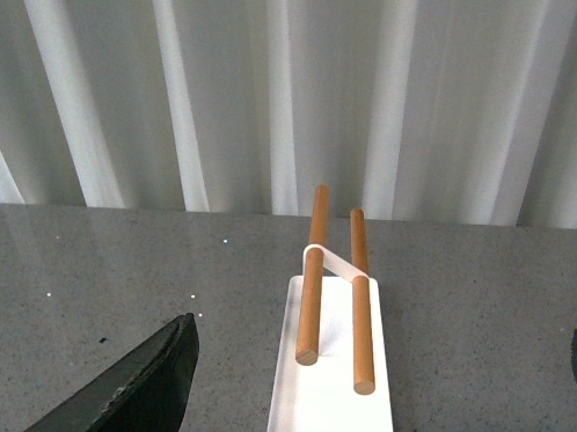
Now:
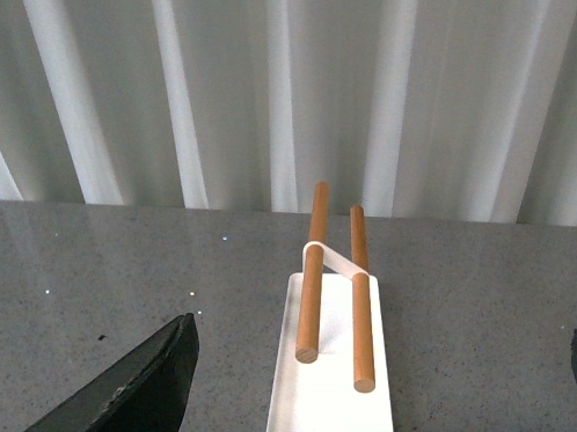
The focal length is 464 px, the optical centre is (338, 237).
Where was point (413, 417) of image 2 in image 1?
[413, 419]
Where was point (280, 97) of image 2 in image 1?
[281, 101]
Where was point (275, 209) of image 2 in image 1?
[275, 211]
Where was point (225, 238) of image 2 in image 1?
[225, 240]
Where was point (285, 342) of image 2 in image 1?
[285, 344]
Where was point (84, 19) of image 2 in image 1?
[85, 23]
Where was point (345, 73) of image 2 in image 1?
[345, 76]
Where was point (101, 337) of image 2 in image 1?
[102, 340]
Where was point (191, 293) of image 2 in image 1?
[192, 296]
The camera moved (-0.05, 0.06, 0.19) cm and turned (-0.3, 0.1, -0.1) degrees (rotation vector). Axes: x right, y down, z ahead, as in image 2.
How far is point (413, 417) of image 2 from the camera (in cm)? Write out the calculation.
Match in image 1: (413, 419)
Lens distortion: small
Corrected for the turn = (413, 419) rotated by (0.3, -0.1, 0.1) degrees = (412, 416)
Disparity in x = 412 - 413 = -1 px, too small to triangulate
Estimated depth ≈ 41.0 cm
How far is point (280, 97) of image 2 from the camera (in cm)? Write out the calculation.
Match in image 1: (281, 101)
Lens distortion: small
Corrected for the turn = (281, 101) rotated by (0.3, -0.1, 0.1) degrees = (280, 98)
Disparity in y = 98 - 97 = 1 px, too small to triangulate
Estimated depth ≈ 62.9 cm
